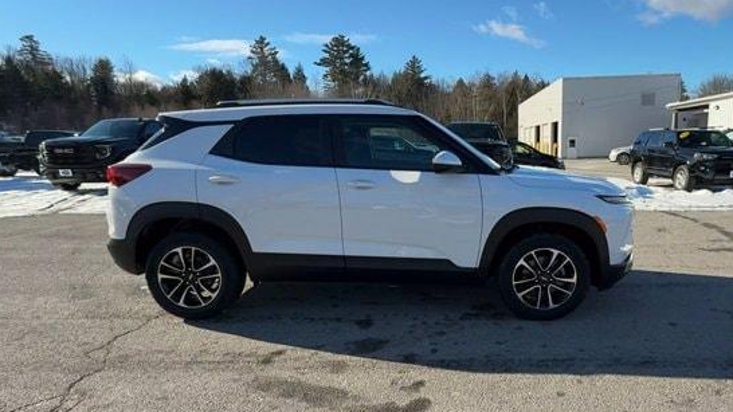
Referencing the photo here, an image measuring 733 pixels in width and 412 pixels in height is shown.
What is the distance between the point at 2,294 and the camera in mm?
5914

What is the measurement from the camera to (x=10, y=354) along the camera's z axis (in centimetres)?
429

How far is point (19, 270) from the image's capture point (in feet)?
22.8

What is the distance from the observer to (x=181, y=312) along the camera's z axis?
16.4 feet

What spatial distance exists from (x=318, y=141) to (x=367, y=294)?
5.65 ft

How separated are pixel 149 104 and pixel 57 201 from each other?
65.6 meters

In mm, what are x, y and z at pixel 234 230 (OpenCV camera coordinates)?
(-1128, 206, 4855)

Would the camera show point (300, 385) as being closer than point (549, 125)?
Yes

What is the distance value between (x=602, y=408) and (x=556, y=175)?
2211 mm

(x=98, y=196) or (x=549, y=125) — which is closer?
(x=98, y=196)

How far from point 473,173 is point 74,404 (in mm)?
3307

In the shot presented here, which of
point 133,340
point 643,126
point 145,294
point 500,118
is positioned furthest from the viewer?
point 500,118

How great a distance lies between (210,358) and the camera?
4.20 meters

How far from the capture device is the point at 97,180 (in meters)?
13.6

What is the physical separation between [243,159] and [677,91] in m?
49.1

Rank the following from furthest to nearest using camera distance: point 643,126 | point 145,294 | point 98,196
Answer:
point 643,126
point 98,196
point 145,294

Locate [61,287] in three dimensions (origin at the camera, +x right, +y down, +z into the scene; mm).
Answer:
(-3323, 891, 6159)

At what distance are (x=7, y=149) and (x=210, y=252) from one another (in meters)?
21.0

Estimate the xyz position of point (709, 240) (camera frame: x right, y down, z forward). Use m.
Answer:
(4.99, 0.51, 8.36)

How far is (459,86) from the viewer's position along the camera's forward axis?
69.8 metres

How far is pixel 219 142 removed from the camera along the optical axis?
16.1 feet

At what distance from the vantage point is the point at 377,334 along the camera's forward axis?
15.3 feet

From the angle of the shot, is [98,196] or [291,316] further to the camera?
[98,196]
